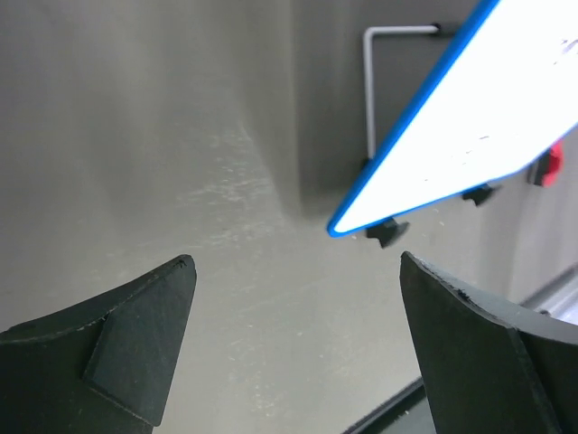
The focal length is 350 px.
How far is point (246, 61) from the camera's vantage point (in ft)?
0.694

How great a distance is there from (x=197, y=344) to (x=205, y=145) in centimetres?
13.4

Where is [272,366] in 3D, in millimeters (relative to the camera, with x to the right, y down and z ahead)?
(-17, 120, 284)

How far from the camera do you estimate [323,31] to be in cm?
23.7

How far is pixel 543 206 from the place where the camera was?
52.4 centimetres

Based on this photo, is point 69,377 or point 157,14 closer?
point 69,377

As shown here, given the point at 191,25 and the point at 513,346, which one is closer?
the point at 513,346

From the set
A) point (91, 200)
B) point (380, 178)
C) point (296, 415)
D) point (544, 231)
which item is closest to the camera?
point (91, 200)

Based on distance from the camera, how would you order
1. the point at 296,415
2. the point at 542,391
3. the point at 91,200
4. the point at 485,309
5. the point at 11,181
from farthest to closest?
the point at 296,415 → the point at 91,200 → the point at 11,181 → the point at 485,309 → the point at 542,391

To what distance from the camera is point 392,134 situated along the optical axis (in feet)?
0.580

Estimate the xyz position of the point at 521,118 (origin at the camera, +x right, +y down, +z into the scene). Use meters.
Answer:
(0.164, -0.071, 0.251)

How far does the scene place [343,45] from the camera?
0.816ft

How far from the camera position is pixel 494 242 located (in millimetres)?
459

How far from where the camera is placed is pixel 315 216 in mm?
272

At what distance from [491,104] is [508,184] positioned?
0.944 ft

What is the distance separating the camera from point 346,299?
12.45 inches

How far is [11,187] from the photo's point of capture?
0.163 metres

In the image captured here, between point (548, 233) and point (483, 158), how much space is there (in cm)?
38.4

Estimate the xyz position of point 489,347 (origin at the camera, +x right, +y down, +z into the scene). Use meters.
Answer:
(0.045, 0.030, 0.080)

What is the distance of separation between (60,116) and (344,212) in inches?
6.29

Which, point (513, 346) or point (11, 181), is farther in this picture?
point (11, 181)

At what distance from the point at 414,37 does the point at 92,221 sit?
0.895ft

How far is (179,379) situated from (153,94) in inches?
7.17
